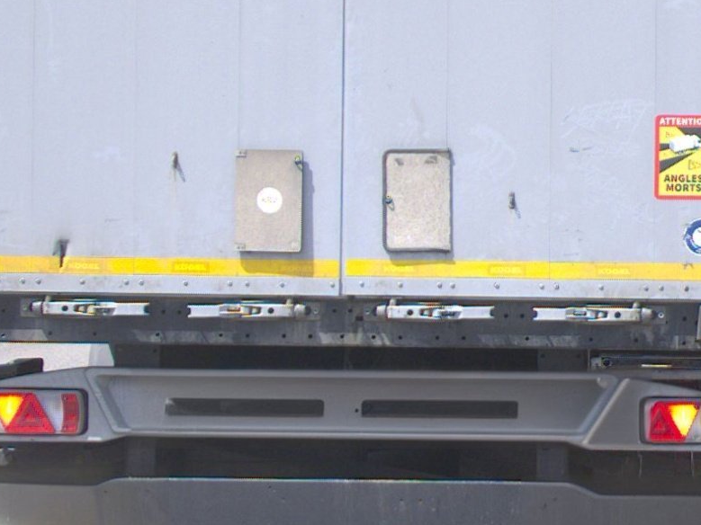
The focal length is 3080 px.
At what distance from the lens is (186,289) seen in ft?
30.4

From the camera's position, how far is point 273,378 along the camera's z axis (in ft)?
38.1

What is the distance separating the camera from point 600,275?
9.08m

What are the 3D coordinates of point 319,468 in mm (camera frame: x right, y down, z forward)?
(-100, 665, 10024)

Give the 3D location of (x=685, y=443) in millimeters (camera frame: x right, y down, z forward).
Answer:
(1004, 542, 9227)

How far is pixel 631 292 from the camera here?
29.8 ft

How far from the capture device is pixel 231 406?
31.1 feet

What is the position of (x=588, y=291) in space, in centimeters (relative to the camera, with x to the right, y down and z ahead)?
(70, 9, 910)

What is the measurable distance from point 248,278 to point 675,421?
1350mm

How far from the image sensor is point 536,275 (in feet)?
29.9

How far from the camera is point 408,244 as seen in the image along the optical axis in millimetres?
9409

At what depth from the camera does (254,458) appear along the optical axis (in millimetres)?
9466

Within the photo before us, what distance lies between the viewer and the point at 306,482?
10.2m
